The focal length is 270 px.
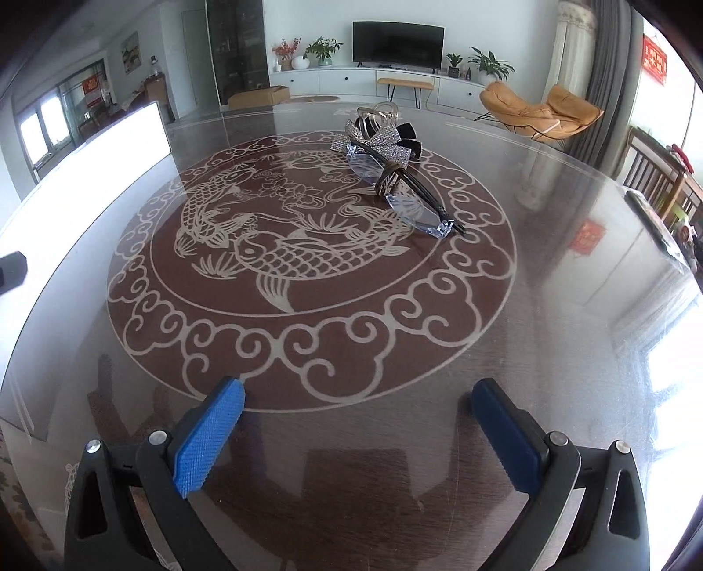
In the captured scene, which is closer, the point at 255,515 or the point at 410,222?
the point at 255,515

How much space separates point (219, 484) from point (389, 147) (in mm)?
278

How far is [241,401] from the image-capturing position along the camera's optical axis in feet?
0.358

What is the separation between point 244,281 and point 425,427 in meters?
0.127

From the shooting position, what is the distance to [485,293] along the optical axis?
14.9 centimetres

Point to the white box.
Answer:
[110,141]

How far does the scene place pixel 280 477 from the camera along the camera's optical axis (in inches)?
3.67

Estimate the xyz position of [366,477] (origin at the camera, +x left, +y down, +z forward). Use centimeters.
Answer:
(-0.4, 7.1, 9.4)

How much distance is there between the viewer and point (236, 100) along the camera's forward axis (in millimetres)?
2067

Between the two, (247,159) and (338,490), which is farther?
(247,159)

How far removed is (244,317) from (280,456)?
76 millimetres

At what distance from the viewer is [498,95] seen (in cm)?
130.7

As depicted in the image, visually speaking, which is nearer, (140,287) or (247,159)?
(140,287)

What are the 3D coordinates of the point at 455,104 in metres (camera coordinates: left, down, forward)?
(-0.920, -1.833, 1.897)

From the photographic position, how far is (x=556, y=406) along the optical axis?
106mm

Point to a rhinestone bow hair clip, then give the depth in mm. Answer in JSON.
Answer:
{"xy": [387, 139], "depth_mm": 219}

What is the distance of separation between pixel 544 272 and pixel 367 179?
0.163 metres

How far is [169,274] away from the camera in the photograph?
0.525ft

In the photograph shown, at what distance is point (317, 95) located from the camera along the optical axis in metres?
2.180
